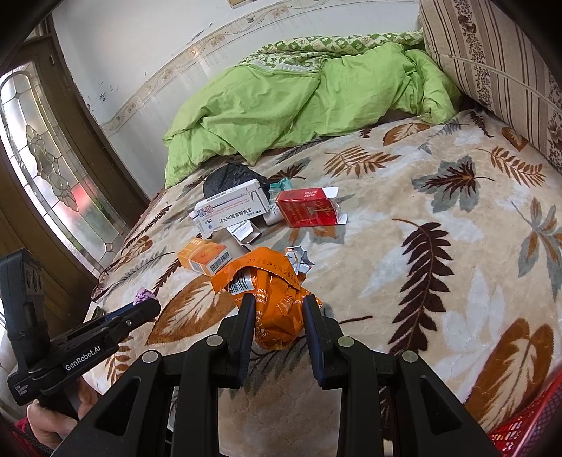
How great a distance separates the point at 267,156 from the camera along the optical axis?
58.3 centimetres

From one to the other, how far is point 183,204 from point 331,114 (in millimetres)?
497

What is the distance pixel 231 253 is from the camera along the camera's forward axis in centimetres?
33.2

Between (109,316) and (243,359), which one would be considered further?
(109,316)

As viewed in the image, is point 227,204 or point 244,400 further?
point 227,204

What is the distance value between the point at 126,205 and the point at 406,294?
1.273m

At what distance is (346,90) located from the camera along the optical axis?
47.6 cm

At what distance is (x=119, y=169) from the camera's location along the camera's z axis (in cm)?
92.3

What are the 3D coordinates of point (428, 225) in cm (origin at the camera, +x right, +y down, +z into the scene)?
(17.9, -2.0, 21.0)

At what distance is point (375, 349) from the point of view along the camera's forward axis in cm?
14.9

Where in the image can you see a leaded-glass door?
(46, 168)

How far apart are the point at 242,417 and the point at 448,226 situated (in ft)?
0.978

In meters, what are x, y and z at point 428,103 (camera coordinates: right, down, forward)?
(0.383, -0.352, 0.357)

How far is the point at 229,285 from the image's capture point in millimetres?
137

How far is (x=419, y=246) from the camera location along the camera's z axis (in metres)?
0.197

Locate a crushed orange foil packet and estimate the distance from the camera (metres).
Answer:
(278, 302), 0.114 metres

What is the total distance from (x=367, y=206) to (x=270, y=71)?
55.0cm

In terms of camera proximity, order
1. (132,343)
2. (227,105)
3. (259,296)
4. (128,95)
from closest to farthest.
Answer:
1. (259,296)
2. (132,343)
3. (227,105)
4. (128,95)

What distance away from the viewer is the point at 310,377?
155mm
